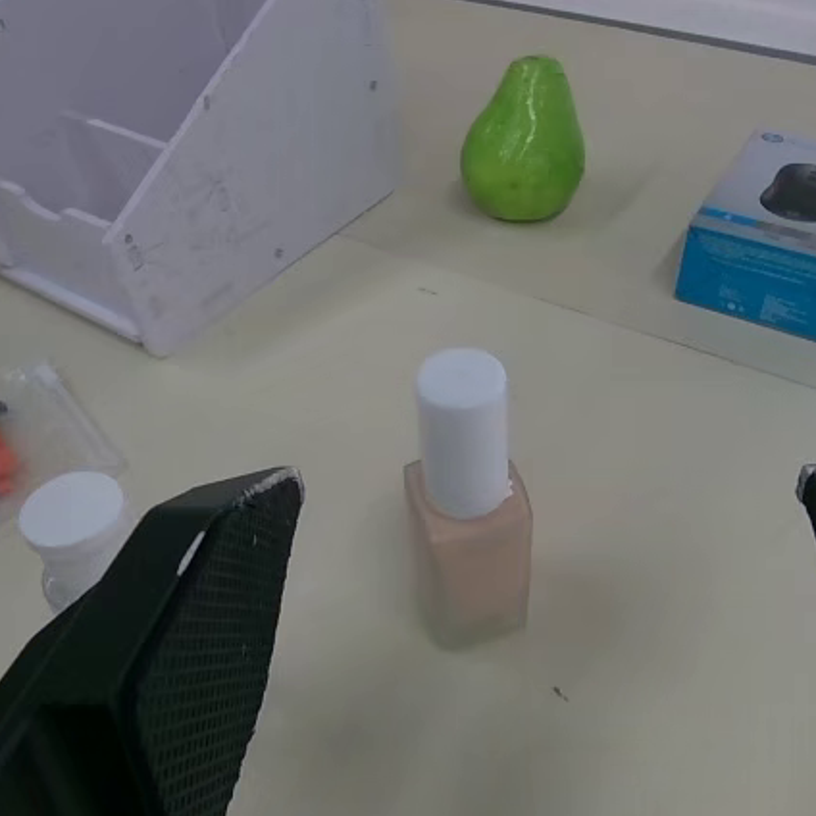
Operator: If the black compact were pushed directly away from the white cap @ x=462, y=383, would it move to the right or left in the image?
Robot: right
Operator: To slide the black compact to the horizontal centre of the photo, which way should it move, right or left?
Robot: left
